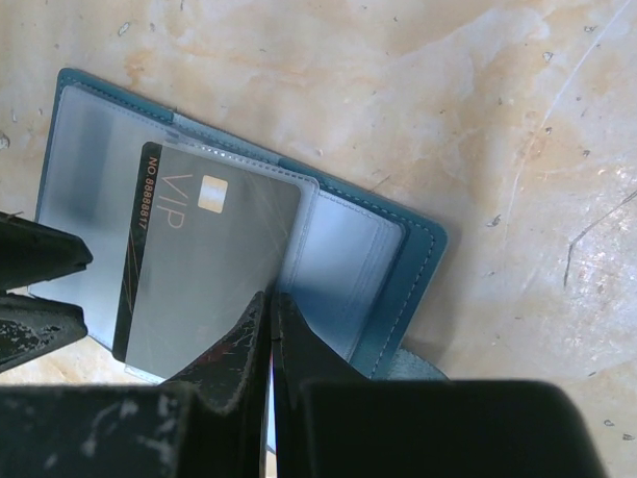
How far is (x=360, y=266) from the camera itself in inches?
5.50

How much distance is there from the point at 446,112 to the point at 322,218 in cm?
4.7

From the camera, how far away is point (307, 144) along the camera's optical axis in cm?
14.4

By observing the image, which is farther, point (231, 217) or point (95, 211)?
point (95, 211)

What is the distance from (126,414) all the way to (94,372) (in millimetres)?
196

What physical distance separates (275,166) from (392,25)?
0.174 ft

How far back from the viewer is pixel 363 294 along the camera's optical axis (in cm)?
14.1

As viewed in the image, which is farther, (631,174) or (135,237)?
(135,237)

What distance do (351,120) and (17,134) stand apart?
15.1 cm

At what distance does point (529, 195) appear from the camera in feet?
0.411

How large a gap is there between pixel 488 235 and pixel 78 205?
0.148 meters

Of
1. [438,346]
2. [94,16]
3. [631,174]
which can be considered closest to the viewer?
[631,174]

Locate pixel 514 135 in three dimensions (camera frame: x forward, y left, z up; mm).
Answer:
(124, -52, 28)

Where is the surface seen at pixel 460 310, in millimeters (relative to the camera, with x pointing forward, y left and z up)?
(137, -42, -21)

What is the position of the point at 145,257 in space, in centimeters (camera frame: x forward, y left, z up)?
(15.8, 6.2, -0.7)

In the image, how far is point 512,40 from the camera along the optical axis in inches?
4.71

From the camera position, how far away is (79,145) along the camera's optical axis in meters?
0.163

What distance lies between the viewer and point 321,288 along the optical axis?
0.475ft

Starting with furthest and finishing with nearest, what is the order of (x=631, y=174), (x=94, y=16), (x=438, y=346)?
1. (x=94, y=16)
2. (x=438, y=346)
3. (x=631, y=174)

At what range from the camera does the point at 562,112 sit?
11.9cm

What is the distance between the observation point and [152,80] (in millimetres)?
159

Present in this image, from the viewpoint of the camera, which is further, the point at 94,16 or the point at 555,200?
the point at 94,16

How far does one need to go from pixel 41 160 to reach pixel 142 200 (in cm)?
6.9
